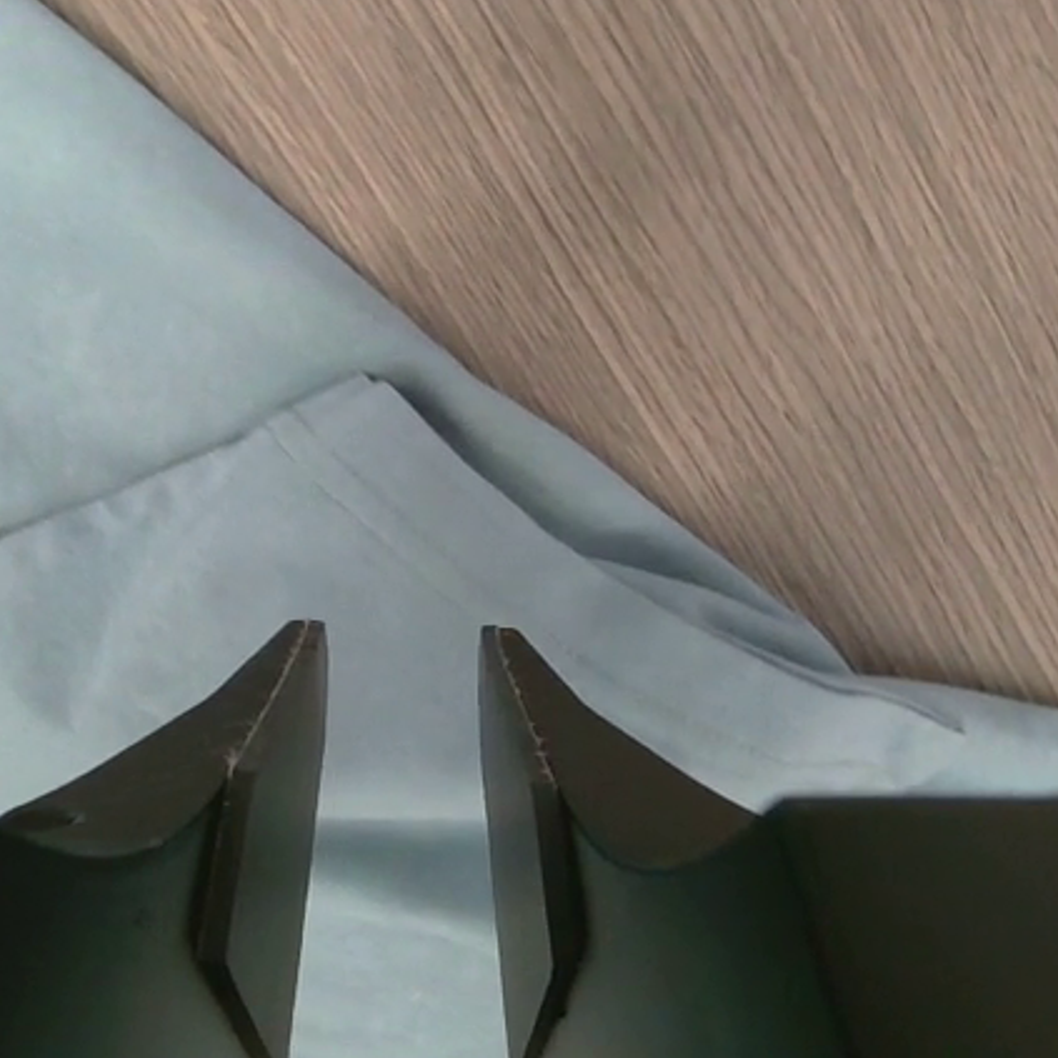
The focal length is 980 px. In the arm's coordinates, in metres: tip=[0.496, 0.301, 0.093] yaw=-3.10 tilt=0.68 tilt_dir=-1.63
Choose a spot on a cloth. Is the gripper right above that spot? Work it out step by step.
Cloth: at (3, 423)
Going straight down, the gripper lands at: (378, 544)
Offset right in the image ≈ -0.079 m
Offset up in the image ≈ 0.027 m
Image right, in the arm's axes = (cos(yaw), sin(yaw)) = (cos(-3.10), sin(-3.10)) = (-0.999, -0.042)
Image up, in the arm's axes = (-sin(yaw), cos(yaw)) = (0.042, -0.999)
Move = offset right · image right + offset up · image up = -0.079 · (-0.999, -0.042) + 0.027 · (0.042, -0.999) = (0.080, -0.024) m
Target = tip + move = (0.496, 0.301) + (0.080, -0.024) = (0.576, 0.277) m
Distance to move = √(0.080² + (-0.024)²) = 0.084 m
Lined up (within 0.02 m)? 0.084 ≥ 0.02, so no
